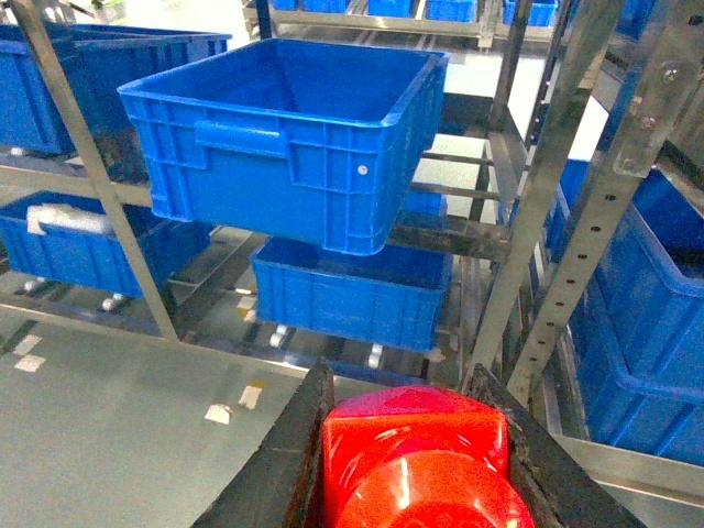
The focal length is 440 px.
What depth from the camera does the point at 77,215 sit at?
103.7 cm

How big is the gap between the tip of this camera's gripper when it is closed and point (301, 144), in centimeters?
40.4

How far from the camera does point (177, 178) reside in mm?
539

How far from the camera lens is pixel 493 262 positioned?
27.27 inches

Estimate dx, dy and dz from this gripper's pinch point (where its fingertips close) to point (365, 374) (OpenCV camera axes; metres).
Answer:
(0.007, 0.186, 0.833)

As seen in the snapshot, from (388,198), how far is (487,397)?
46.4 cm

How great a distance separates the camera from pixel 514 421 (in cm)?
7.6

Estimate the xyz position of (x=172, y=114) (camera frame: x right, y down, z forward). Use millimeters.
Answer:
(-207, -180, 487)

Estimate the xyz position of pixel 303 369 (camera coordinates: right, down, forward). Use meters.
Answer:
(-0.118, 0.199, 0.943)

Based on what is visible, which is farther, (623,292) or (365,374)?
(365,374)

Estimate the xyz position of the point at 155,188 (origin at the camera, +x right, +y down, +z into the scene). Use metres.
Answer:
(-0.260, -0.113, 0.563)

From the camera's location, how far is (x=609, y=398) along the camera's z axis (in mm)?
678

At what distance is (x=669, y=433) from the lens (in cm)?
66.7

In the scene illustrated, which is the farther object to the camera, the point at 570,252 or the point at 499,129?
the point at 499,129

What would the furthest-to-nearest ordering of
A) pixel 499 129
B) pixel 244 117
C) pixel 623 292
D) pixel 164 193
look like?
pixel 499 129 > pixel 623 292 > pixel 164 193 > pixel 244 117

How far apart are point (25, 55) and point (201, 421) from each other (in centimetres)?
85.4

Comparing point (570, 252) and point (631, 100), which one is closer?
point (631, 100)

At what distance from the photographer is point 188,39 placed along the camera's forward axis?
106.3 cm

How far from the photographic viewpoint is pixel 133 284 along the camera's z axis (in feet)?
3.503

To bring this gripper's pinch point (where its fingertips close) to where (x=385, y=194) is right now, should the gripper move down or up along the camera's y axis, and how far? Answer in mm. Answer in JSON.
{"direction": "up", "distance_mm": 120}

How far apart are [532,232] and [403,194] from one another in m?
0.187

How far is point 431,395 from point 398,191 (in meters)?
0.534

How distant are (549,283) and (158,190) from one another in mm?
580

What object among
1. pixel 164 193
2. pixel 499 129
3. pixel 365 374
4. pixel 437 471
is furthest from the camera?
pixel 499 129

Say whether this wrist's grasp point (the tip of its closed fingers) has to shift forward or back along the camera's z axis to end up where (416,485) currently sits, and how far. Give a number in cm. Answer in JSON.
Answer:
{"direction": "back", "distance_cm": 3.9}

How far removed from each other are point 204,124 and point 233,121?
0.106 feet

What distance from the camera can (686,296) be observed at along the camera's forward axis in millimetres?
539
